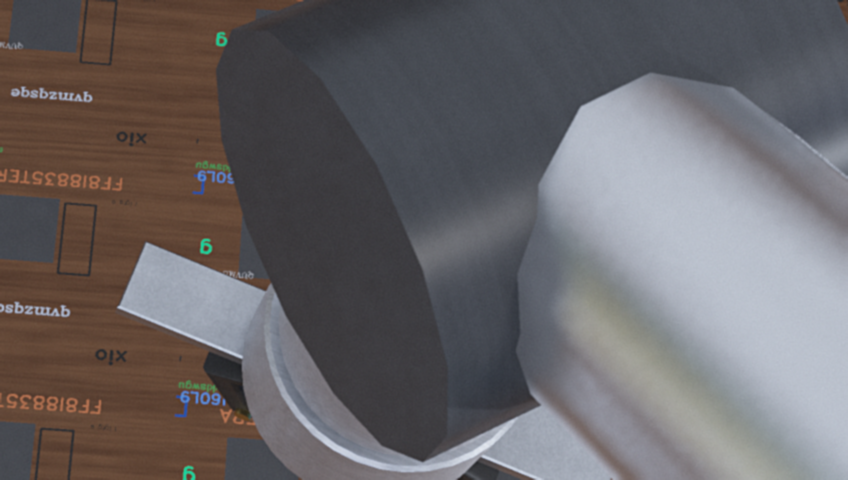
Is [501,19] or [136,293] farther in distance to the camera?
[136,293]

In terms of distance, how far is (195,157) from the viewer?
89.95 inches

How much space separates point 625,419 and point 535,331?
28 mm

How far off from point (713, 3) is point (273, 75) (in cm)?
8.2

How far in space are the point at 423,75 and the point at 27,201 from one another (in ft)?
5.864

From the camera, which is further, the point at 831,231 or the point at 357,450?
the point at 357,450

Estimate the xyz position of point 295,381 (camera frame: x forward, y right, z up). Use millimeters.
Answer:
(645, -30, -33)

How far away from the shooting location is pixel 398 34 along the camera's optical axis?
19.41 inches

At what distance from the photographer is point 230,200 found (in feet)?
7.437

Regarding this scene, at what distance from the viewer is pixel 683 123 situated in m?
0.484

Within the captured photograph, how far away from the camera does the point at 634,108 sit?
19.24 inches

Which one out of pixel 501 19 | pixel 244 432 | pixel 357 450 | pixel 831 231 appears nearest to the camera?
pixel 831 231

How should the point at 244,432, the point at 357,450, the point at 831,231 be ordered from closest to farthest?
the point at 831,231 → the point at 357,450 → the point at 244,432

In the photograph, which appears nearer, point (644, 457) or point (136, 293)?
point (644, 457)

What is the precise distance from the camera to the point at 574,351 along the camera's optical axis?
47.6 cm

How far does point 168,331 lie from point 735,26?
0.233 meters

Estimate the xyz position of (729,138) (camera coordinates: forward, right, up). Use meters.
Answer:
(0.480, 0.054, 0.018)

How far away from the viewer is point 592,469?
701mm

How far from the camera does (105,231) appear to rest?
2238mm

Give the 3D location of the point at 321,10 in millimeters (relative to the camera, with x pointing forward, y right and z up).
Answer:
(503, -19, 42)

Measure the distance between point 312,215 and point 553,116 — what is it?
0.185 ft

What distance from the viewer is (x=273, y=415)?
2.181 feet

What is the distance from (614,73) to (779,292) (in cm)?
6.3
